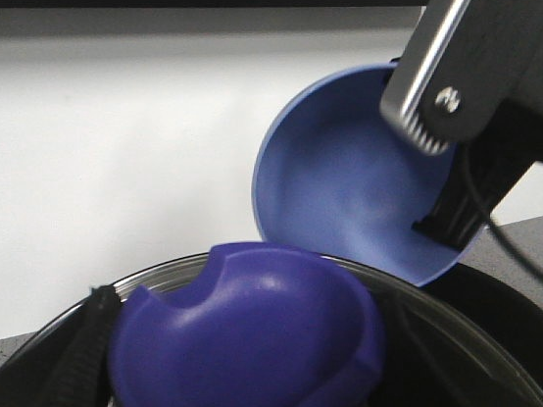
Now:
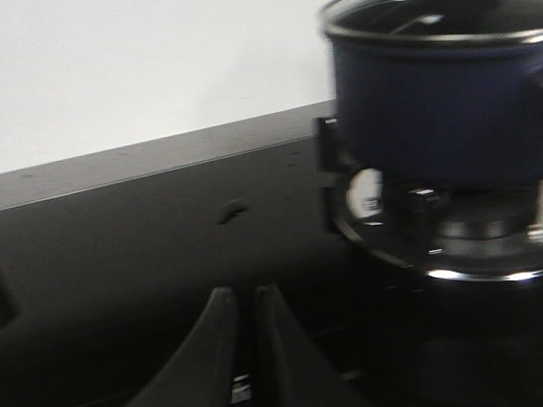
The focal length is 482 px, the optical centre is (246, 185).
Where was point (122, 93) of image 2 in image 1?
[22, 279]
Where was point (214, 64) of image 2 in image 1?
[136, 247]
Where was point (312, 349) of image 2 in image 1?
on the gripper
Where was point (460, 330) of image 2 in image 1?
out of view
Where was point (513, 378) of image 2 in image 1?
out of view
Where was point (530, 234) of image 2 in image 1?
out of view
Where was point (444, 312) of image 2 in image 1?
out of view
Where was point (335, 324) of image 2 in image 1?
out of view
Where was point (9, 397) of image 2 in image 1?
out of view
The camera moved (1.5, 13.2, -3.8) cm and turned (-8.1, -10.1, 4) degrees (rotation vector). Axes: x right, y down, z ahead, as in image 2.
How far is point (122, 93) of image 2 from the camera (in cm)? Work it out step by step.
In image 1: (22, 279)
Lens distortion: small
Corrected for the turn = (22, 279) rotated by (8.1, 10.1, -4) degrees = (126, 217)
Disparity in y = 217 − 93 = 124 px
Pixels from centre = 217 − 185 = 32 px
Depth = (focal length × move down − pixels from centre × move ahead) / disparity = (482 × 13.2 − 32 × (-3.8)) / 124 = (6362.4 − (-121.6)) / 124 = 6484 / 124 = 52.3 cm
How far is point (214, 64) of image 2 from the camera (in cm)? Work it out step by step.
In image 1: (136, 247)
Lens distortion: small
Corrected for the turn = (136, 247) rotated by (8.1, 10.1, -4) degrees = (226, 182)
Disparity in y = 182 − 64 = 118 px
Pixels from centre = 182 − 185 = -3 px
Depth = (focal length × move down − pixels from centre × move ahead) / disparity = (482 × 13.2 − (-3) × (-3.8)) / 118 = (6362.4 − 11.4) / 118 = 6351 / 118 = 53.8 cm
